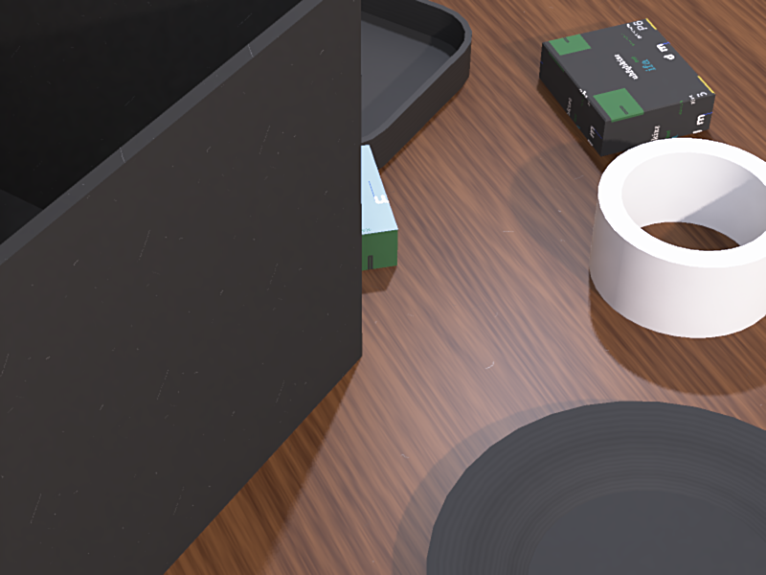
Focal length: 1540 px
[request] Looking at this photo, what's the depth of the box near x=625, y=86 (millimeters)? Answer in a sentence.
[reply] The distance between the camera and the box near x=625, y=86 comes out to 872mm.
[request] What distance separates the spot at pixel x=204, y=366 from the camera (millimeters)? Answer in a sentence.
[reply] In camera coordinates, the spot at pixel x=204, y=366 has a depth of 620mm.
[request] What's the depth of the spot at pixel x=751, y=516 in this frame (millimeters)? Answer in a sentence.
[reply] The distance between the camera and the spot at pixel x=751, y=516 comes out to 679mm.
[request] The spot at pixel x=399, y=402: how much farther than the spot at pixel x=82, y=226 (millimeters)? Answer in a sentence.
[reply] Subtracting the depth of the spot at pixel x=82, y=226 from that of the spot at pixel x=399, y=402 gives 224mm.
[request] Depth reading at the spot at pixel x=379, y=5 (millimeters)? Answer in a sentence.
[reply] In camera coordinates, the spot at pixel x=379, y=5 has a depth of 955mm.
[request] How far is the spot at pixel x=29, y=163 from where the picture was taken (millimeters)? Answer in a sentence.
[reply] In this image, the depth of the spot at pixel x=29, y=163 is roughly 808mm.
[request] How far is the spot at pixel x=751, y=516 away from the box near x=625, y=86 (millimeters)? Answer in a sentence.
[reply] The box near x=625, y=86 lies at a distance from the spot at pixel x=751, y=516 of about 289mm.
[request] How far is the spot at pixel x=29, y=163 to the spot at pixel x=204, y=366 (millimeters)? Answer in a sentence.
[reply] The spot at pixel x=204, y=366 lies at a distance from the spot at pixel x=29, y=163 of about 240mm.
